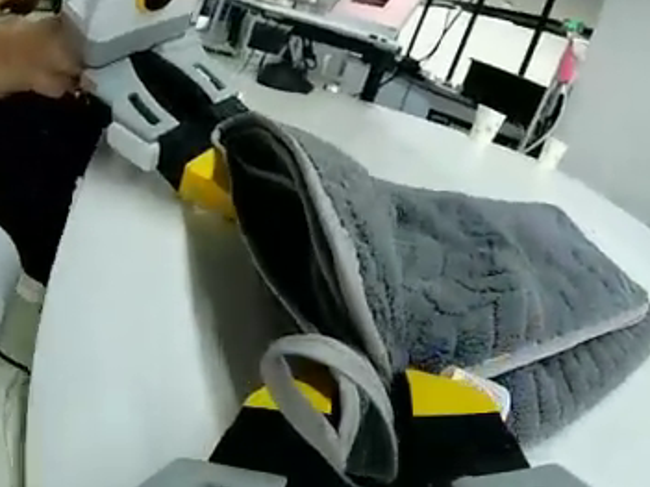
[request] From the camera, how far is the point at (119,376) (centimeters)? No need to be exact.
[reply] 10 centimeters
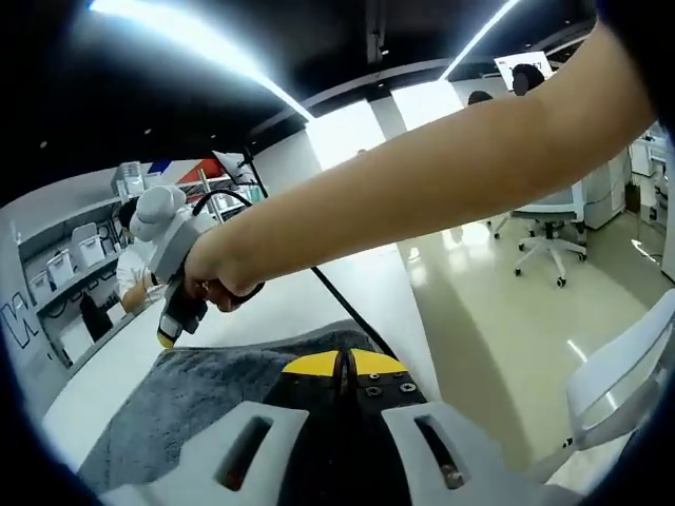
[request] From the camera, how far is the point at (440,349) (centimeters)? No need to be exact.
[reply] 90 centimeters
